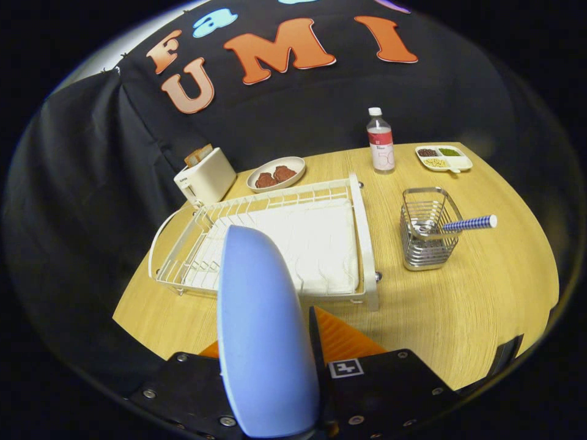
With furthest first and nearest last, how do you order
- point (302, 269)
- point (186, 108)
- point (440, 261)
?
1. point (186, 108)
2. point (302, 269)
3. point (440, 261)

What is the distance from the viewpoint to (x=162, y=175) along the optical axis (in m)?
0.840

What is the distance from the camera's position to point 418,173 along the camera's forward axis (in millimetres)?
412

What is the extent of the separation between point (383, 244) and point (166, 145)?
1.042 meters

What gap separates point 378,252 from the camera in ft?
0.954

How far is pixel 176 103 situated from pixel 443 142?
106.6 cm

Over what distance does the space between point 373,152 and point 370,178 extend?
0.075 m

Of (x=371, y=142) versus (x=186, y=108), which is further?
(x=186, y=108)

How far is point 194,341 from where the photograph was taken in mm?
248

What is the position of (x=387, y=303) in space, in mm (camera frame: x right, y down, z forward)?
(125, 125, 223)

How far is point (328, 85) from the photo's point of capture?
507 mm

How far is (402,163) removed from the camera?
0.469 metres

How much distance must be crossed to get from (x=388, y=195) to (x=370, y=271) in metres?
0.276

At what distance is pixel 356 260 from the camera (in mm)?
285

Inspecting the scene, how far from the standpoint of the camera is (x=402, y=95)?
0.463m

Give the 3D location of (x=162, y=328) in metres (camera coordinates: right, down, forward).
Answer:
(-0.266, 0.250, 0.283)

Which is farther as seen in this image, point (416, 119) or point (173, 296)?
point (416, 119)

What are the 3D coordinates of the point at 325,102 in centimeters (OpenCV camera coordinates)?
(10.9, -45.5, 56.2)

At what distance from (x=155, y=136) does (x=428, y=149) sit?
3.821 ft

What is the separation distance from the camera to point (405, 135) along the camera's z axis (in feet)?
1.889

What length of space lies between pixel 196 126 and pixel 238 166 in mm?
293

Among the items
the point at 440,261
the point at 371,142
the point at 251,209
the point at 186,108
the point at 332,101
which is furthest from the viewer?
the point at 186,108

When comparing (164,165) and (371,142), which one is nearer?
(371,142)
